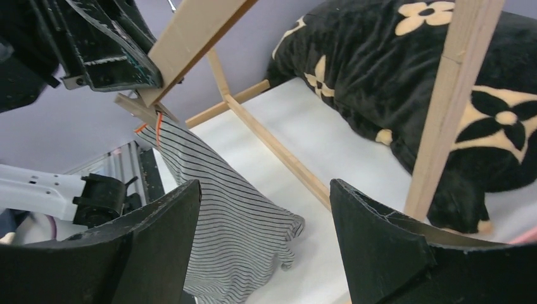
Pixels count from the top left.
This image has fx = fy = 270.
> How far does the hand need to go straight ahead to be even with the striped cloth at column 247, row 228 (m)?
0.055 metres
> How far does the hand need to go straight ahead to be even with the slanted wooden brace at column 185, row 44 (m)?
0.072 metres
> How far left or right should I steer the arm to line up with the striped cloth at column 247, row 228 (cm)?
left 2.2 centimetres
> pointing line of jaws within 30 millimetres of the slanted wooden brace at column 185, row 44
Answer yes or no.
no
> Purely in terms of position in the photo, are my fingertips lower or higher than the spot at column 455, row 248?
higher
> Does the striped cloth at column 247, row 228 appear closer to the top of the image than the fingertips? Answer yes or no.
no
